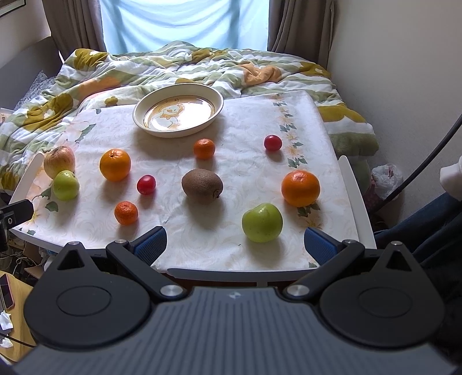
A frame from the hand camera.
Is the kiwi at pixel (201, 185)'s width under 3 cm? no
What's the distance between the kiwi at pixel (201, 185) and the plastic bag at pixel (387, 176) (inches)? I get 29.6 in.
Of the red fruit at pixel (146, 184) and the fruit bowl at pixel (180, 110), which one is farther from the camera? The fruit bowl, it's more distant.
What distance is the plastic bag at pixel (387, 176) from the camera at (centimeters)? 68.4 cm, roughly.
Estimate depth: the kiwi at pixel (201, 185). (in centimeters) It's roughly 28.8 cm from the lens.
